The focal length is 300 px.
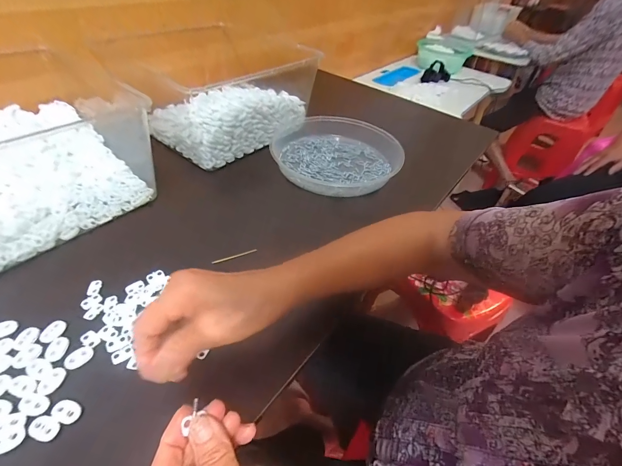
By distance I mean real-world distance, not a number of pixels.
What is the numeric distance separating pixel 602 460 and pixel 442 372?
198 millimetres

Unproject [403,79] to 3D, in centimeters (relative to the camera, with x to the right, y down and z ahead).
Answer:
(38.1, -63.7, 126.2)

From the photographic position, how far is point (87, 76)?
21.47 inches

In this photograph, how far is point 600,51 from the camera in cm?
137.3

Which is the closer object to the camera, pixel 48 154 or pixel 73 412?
pixel 73 412

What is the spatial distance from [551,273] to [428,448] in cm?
20.4

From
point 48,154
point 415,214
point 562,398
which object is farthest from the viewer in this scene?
point 48,154

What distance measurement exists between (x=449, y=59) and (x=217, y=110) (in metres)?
1.26

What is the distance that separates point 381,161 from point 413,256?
308 mm

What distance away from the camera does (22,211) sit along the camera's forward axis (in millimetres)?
377

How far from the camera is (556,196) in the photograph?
1027 millimetres

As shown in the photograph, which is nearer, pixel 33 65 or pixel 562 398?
pixel 562 398

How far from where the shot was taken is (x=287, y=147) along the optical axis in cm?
59.3

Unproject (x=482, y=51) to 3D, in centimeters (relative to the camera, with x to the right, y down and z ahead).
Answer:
(87.3, -92.5, 154.7)

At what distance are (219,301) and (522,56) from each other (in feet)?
6.22

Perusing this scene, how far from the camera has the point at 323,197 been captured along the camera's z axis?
1.598 ft

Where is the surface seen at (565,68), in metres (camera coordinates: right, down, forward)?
(1.238, -0.805, 1.483)

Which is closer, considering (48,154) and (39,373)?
(39,373)

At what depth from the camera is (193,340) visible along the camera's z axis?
0.711ft

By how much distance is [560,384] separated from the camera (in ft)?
0.68

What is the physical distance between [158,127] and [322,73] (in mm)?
543

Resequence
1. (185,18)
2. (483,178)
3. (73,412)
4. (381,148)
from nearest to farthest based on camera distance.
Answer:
(73,412) → (381,148) → (185,18) → (483,178)

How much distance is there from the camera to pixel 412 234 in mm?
317
